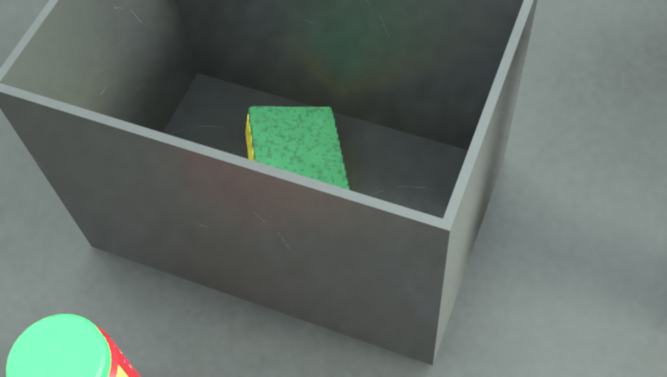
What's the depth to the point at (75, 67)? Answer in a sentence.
From the lens, the point at (75, 67) is about 614 millimetres away.
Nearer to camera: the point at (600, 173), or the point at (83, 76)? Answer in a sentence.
Measured from the camera, the closer of the point at (600, 173) and the point at (83, 76) is the point at (83, 76).
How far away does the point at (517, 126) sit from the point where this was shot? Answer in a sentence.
The point at (517, 126) has a depth from the camera of 763 millimetres.
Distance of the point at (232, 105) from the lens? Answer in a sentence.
The point at (232, 105) has a depth from the camera of 789 millimetres.
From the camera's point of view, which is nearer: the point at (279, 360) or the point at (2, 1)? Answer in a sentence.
Of the two, the point at (279, 360) and the point at (2, 1), the one nearest the camera is the point at (279, 360).
